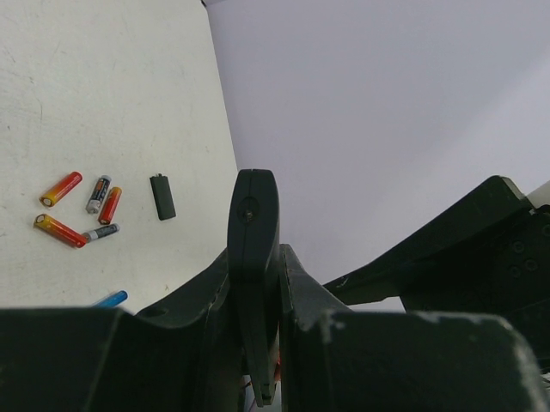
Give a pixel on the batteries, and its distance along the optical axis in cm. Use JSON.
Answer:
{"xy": [60, 189], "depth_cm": 26.9}

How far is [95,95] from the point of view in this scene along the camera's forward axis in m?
0.35

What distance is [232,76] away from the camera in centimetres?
85.8

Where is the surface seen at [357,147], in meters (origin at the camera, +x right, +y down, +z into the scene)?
(0.199, -0.149, 0.804)

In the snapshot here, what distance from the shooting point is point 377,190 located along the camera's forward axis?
79.7 centimetres

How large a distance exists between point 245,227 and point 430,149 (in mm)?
790

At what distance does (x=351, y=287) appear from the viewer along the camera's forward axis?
0.595 feet

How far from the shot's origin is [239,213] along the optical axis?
0.09m

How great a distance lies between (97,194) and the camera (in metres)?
0.31

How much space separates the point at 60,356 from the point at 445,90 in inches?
34.85

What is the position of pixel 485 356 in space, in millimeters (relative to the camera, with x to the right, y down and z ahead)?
(20, 14, 32)

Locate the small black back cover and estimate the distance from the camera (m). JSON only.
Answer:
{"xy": [161, 196], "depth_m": 0.433}

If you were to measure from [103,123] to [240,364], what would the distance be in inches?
12.86

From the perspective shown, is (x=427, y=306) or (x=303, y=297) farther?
(x=427, y=306)

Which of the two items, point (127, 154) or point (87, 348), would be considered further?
point (127, 154)

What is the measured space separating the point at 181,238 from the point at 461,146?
0.65 m

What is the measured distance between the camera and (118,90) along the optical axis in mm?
390

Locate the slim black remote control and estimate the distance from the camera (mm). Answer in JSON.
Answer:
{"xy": [253, 223], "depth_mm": 89}

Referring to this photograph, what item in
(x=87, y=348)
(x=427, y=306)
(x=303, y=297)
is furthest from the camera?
(x=427, y=306)

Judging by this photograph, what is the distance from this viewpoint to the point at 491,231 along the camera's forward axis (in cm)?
16.6
